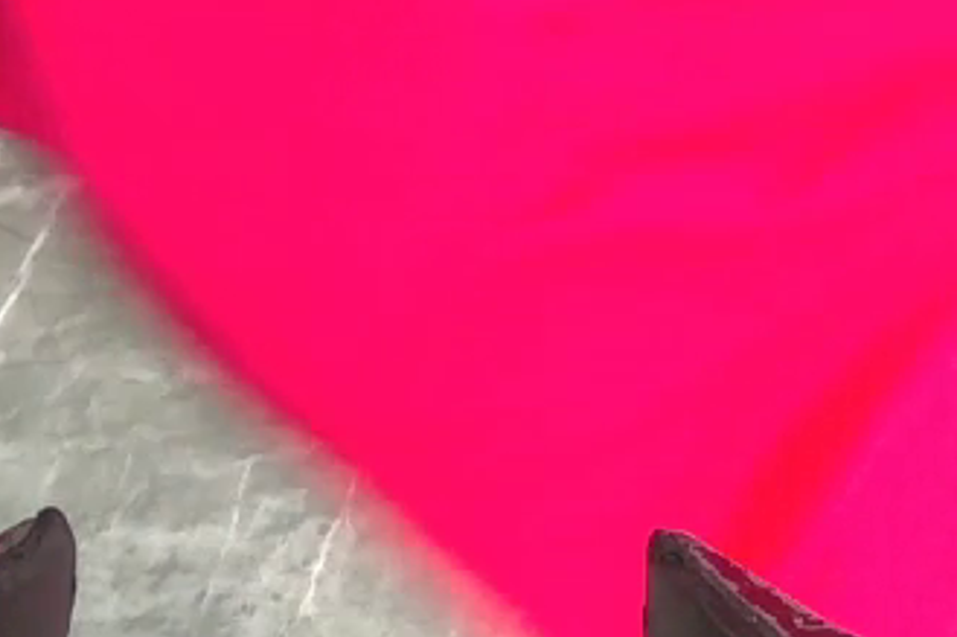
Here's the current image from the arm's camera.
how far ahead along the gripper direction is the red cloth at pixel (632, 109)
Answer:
Approx. 19.5cm.
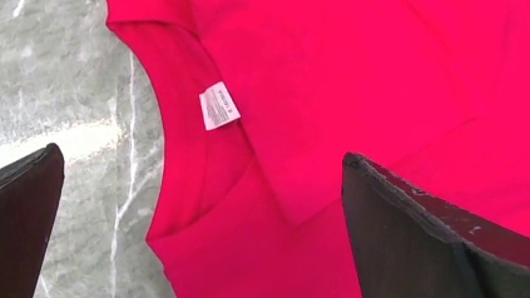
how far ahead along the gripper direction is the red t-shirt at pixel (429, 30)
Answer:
Approx. 19.1cm.
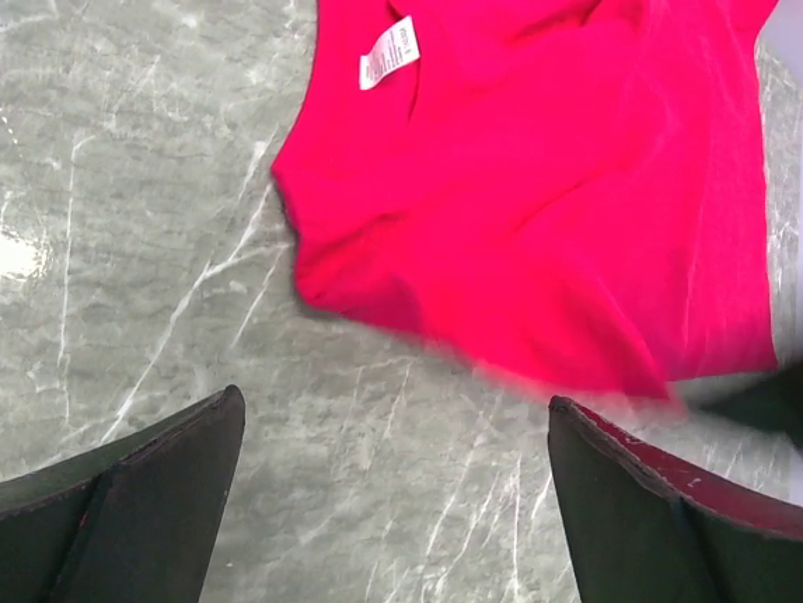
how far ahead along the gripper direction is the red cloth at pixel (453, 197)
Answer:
Approx. 19.3cm.
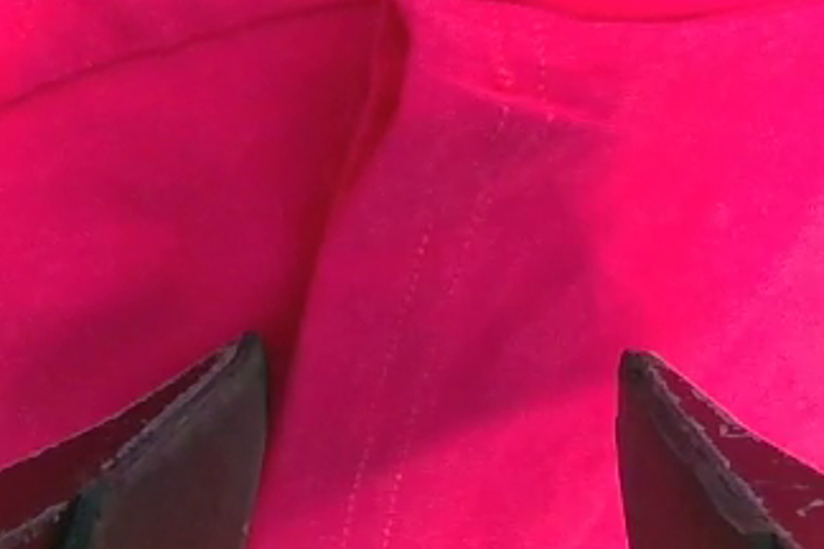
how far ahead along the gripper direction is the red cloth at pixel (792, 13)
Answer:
Approx. 5.0cm.
